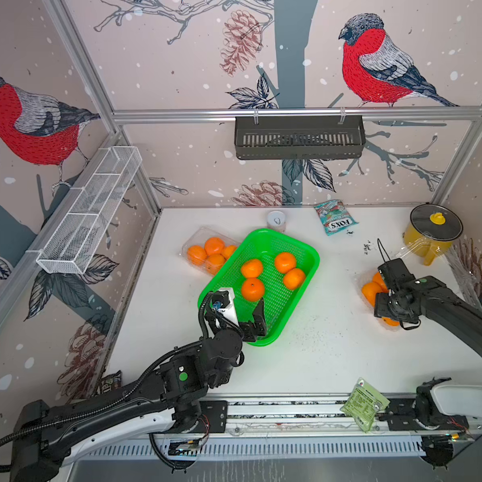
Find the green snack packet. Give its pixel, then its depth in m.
(363, 405), 0.754 m
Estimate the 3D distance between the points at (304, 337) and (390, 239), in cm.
51.6
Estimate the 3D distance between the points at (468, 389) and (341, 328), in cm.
38.9
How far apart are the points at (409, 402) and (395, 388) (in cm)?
4.4
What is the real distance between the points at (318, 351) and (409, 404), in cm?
26.3
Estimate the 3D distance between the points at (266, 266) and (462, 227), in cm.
68.9
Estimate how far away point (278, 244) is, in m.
1.035
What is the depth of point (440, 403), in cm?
62.4
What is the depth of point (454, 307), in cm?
54.8
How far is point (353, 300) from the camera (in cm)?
97.1
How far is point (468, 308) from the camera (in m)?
0.540
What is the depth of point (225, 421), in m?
0.739
